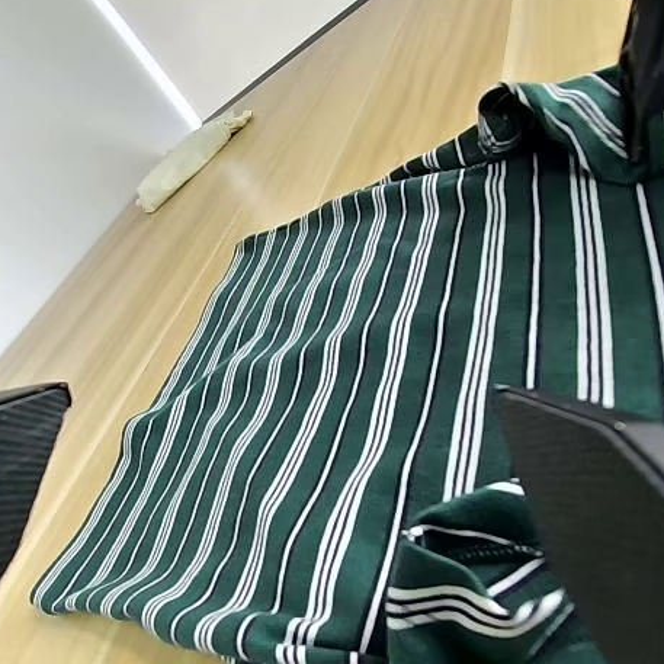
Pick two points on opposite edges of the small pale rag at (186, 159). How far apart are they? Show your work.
True span ≈ 20.3 cm
Edges: (138, 204), (235, 114)
Apparent span = √((235 - 138)² + (204 - 114)²) = 132 px
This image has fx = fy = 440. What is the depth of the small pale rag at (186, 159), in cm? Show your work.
Depth = focal length · true span / apparent span = 440 · 20.3 / 132 = 67.7 cm
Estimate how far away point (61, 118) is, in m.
0.771
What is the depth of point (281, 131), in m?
0.537
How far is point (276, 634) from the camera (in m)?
0.143
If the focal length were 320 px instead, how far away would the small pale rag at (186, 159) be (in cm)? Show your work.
Depth = focal length · true span / apparent span = 320 · 20.3 / 132 = 49.2 cm
